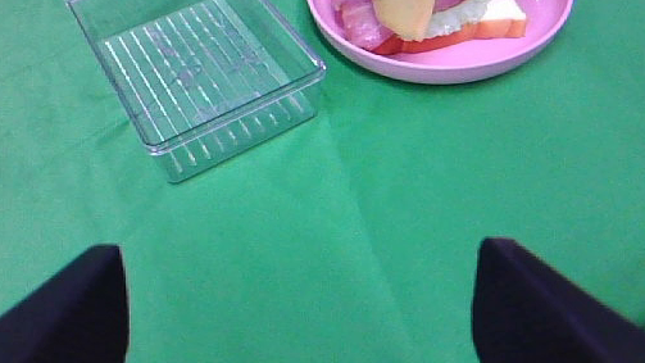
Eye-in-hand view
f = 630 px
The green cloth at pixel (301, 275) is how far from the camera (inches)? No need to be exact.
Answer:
15
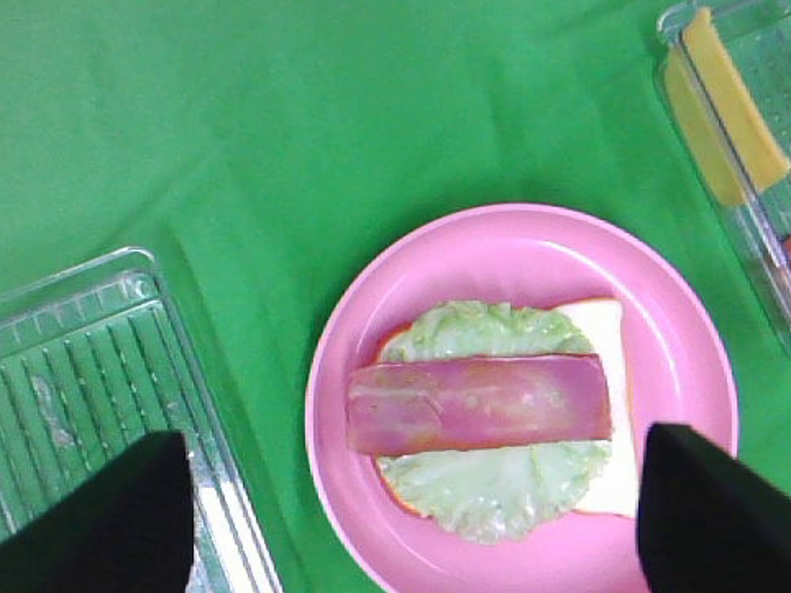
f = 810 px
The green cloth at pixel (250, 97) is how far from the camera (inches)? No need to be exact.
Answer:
17
